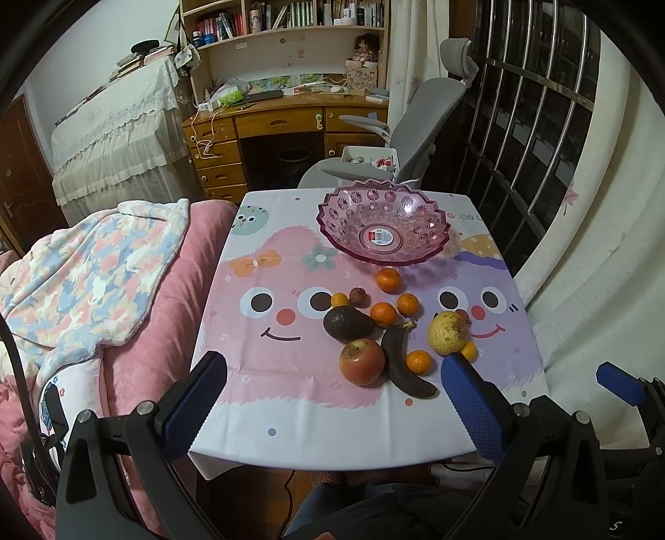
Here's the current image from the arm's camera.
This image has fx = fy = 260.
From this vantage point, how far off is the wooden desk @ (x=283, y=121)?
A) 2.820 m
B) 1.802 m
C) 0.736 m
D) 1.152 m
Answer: D)
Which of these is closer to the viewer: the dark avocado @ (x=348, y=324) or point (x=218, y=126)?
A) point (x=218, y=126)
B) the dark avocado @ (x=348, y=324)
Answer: B)
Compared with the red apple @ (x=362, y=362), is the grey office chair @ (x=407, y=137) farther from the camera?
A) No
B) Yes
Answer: B)
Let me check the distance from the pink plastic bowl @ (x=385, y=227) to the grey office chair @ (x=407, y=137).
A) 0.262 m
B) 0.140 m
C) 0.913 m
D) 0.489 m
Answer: D)
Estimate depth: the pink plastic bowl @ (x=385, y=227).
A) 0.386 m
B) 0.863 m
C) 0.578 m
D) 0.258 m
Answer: C)
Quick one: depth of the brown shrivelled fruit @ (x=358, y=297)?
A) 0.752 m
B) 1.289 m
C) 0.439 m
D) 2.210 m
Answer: C)
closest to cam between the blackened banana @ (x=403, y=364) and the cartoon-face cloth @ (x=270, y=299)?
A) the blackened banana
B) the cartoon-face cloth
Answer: A)
